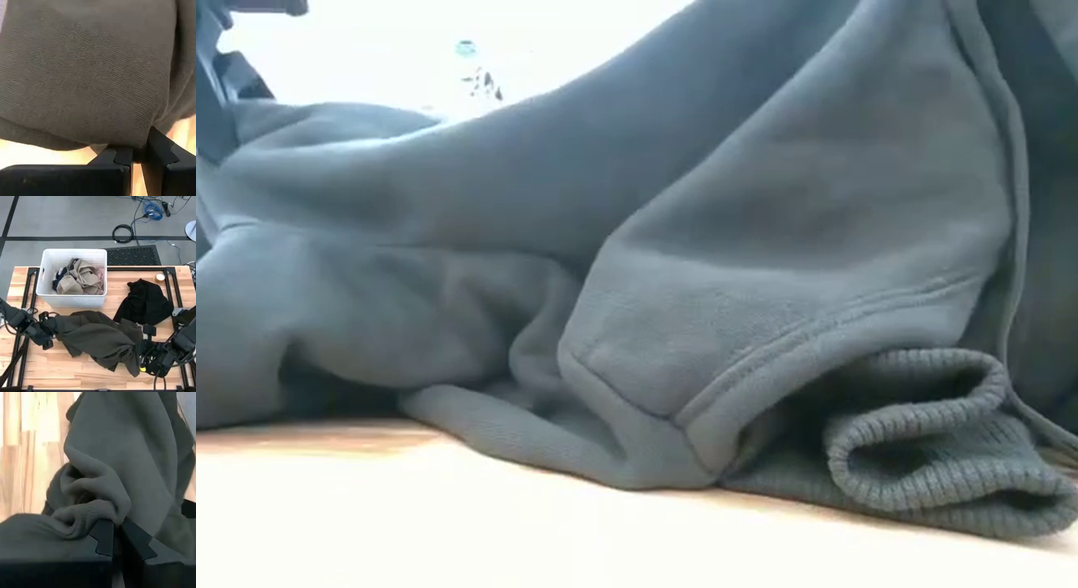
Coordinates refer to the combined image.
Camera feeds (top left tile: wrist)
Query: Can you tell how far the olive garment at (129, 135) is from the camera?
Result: ~80 mm
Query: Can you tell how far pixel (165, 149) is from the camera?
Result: ~66 mm
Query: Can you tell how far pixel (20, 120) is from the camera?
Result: ~84 mm
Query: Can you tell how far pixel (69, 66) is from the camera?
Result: ~85 mm
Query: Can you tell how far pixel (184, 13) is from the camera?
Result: ~103 mm
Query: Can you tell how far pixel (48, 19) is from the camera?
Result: ~88 mm
